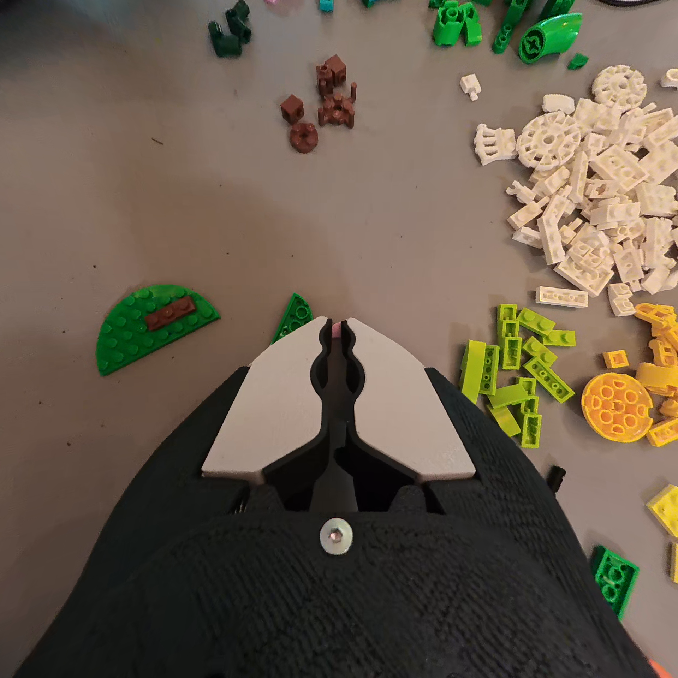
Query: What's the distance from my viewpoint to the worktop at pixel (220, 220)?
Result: 15.6 cm.
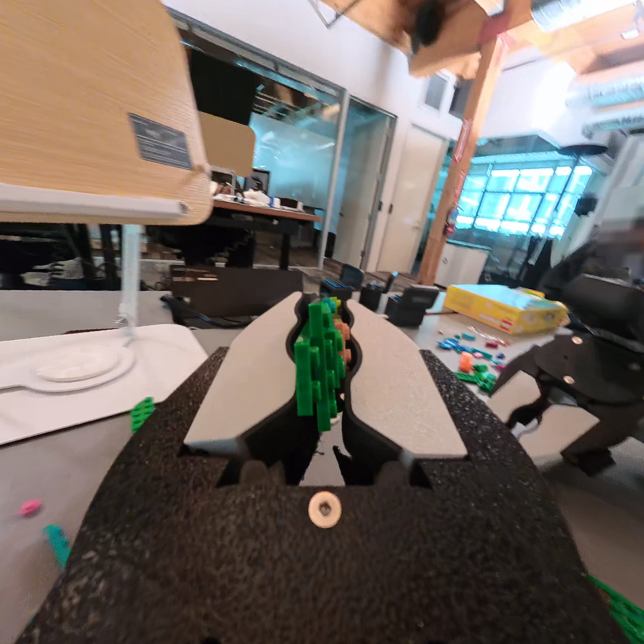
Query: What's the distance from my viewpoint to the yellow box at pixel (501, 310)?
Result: 62.3 cm.
